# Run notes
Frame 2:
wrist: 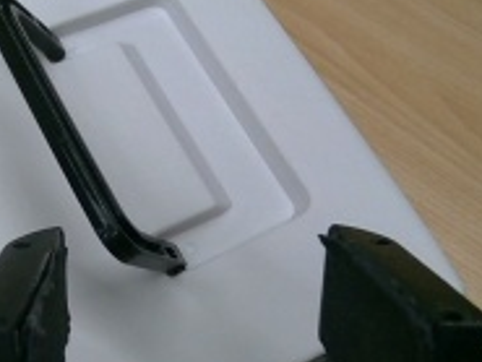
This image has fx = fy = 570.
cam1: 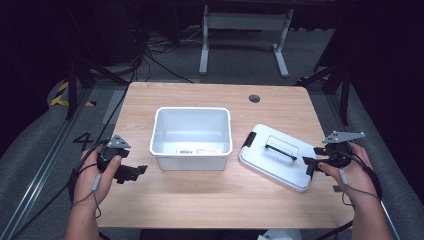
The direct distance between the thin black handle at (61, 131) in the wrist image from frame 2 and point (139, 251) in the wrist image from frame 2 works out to 1.6 inches.
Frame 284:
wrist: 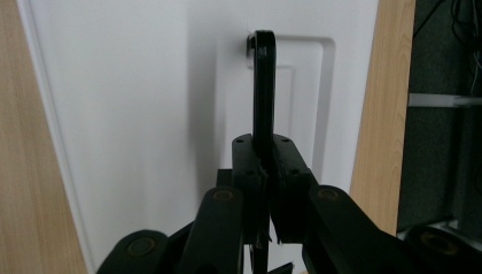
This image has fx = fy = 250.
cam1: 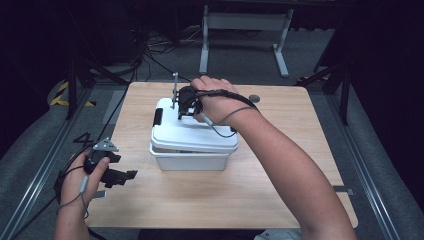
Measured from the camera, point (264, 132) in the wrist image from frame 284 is 3.8 inches away.
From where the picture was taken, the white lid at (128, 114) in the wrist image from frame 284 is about 10.6 inches away.
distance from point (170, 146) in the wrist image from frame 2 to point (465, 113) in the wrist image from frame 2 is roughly 5.5 inches
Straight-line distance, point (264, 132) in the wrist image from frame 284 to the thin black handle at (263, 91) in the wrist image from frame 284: 0.6 inches.
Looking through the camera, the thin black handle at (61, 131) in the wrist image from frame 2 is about 6.0 inches away.
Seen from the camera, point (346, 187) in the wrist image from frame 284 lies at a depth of 15.2 inches.
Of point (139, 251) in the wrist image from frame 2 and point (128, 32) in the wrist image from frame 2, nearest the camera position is point (139, 251) in the wrist image from frame 2.
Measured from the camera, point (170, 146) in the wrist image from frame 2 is 8.1 inches away.
